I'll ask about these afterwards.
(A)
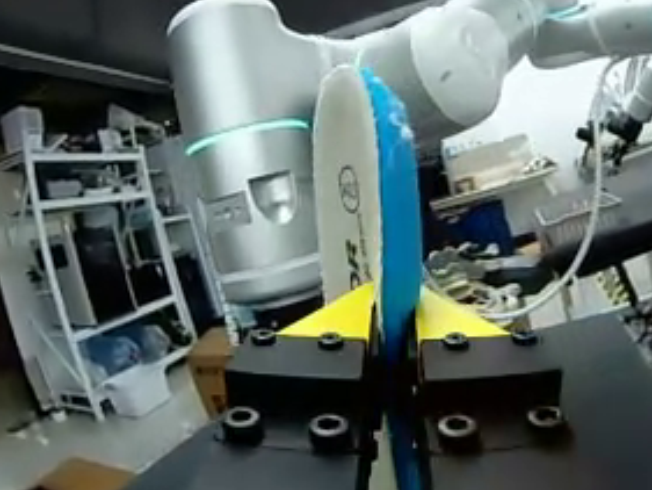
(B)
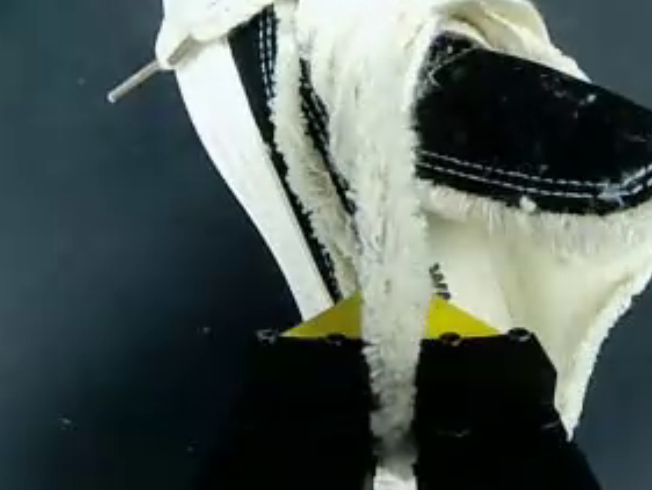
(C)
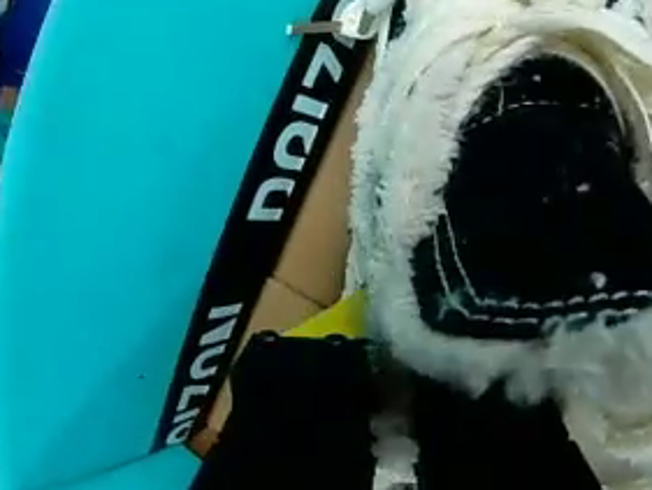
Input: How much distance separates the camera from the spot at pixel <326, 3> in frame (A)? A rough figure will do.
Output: The camera sees the spot at pixel <326, 3> in frame (A) at a depth of 15 feet.
